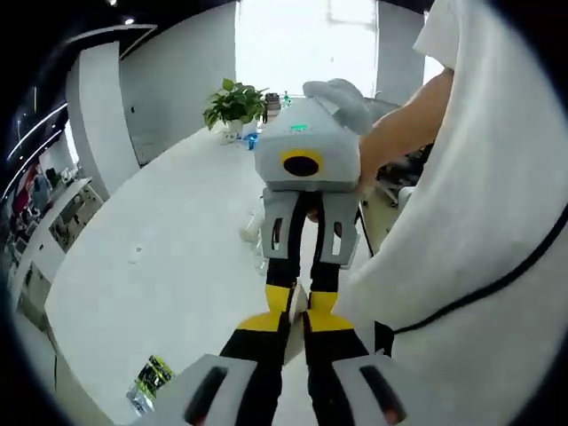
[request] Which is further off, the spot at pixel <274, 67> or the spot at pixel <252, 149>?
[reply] the spot at pixel <274, 67>
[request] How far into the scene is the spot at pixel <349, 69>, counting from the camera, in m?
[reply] 1.57 metres
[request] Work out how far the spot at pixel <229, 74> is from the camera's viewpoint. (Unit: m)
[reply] 1.72 metres
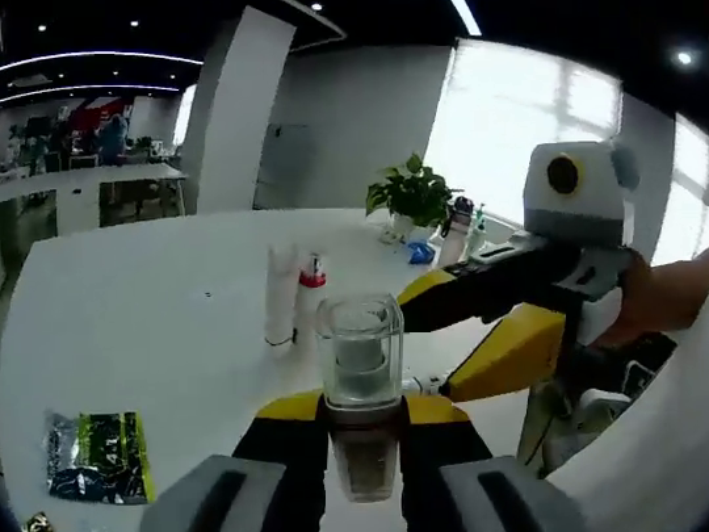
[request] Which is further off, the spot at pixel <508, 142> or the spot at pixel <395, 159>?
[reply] the spot at pixel <395, 159>
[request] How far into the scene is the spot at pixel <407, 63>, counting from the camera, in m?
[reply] 2.29 metres
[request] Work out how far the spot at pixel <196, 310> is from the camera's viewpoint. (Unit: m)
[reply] 0.44 metres
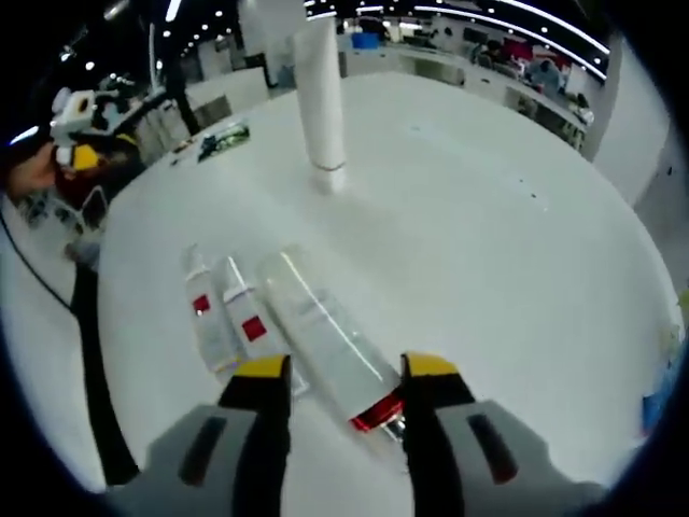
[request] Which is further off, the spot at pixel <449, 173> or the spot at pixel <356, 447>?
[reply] the spot at pixel <449, 173>
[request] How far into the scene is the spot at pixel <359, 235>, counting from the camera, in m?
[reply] 0.21 metres
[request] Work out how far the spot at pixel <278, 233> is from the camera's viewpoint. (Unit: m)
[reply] 0.22 metres
